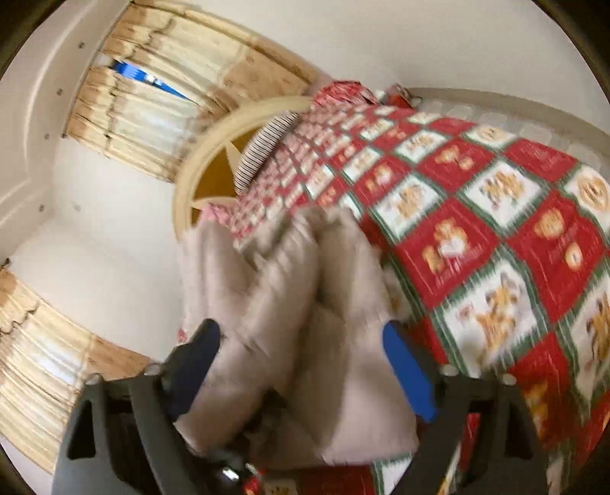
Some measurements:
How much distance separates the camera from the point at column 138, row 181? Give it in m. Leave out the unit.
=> 1.601
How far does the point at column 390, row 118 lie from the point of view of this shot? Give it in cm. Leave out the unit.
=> 38.1
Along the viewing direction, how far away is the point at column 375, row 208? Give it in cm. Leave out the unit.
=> 29.7
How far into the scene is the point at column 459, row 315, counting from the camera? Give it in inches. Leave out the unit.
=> 5.7
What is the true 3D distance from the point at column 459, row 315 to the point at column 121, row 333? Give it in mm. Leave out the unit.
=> 2341
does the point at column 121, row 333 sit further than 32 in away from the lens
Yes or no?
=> Yes
